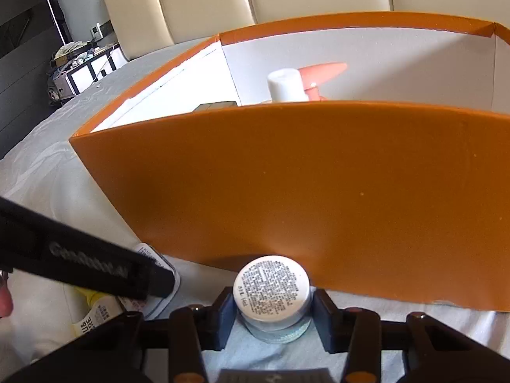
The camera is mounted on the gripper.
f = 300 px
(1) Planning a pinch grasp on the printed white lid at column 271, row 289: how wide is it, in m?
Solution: 0.032
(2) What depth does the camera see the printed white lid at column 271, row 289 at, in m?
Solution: 0.121
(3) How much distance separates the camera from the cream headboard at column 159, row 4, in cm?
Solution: 89.9
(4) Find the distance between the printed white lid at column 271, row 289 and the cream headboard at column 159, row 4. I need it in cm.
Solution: 131.9
